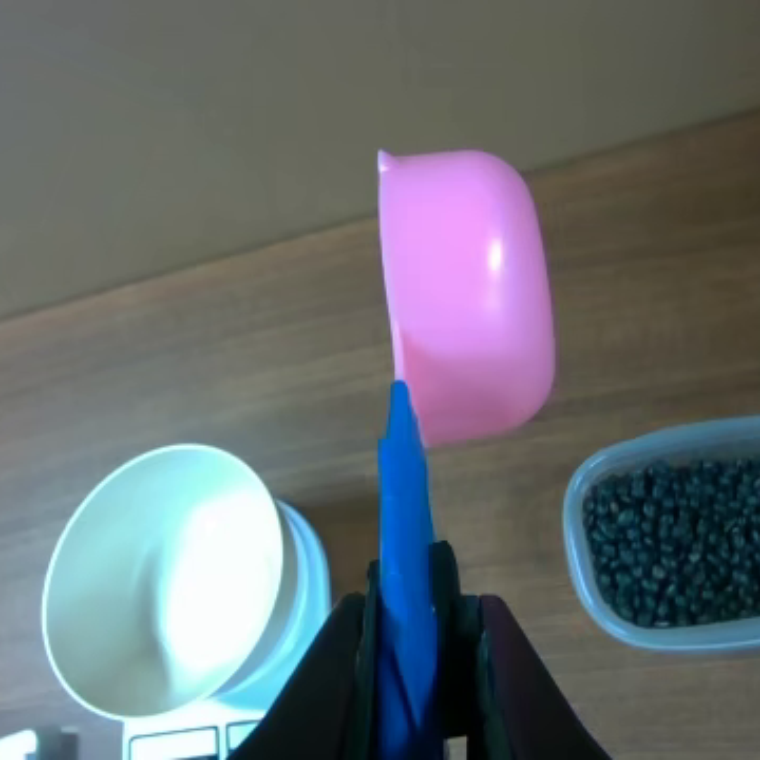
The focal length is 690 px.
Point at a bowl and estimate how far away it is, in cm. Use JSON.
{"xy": [161, 581], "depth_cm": 48.6}
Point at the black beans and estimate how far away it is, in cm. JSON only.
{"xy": [712, 537], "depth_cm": 39.4}
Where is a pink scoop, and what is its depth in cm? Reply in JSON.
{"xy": [473, 286], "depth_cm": 13.6}
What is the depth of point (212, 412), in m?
0.589
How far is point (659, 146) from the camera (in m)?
0.585
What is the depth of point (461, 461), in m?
0.508
